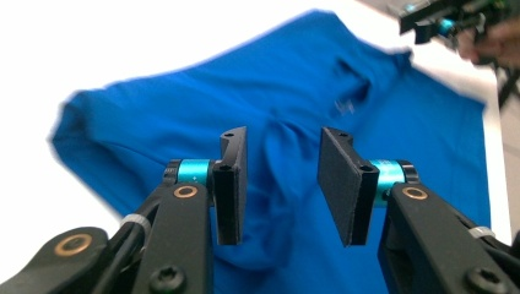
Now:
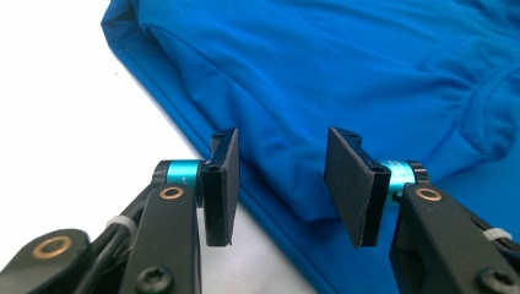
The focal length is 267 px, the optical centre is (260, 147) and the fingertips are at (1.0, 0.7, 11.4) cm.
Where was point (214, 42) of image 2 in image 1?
[164, 145]
